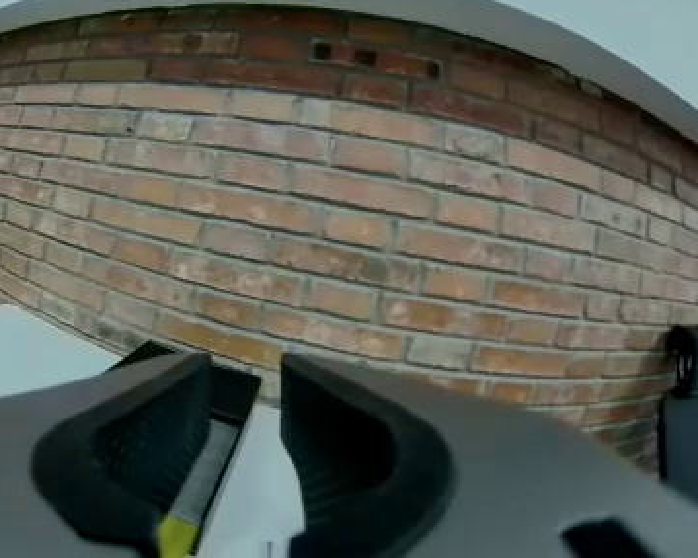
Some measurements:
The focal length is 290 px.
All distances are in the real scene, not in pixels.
| point (305, 53) distance from point (517, 227) | 459 millimeters. |
| Euclidean distance point (480, 322) to point (188, 84) | 646 millimeters. |
| distance from camera to point (310, 344) | 491 millimeters. |
| farther object (point (517, 227) | point (305, 53)) | Point (517, 227). |
| point (258, 414)–point (310, 344) distance | 145 millimeters. |
| point (480, 322) depth | 521 millimeters. |
| distance camera to point (188, 84) | 376 millimeters. |
| point (258, 414) camera distance | 468 millimeters. |
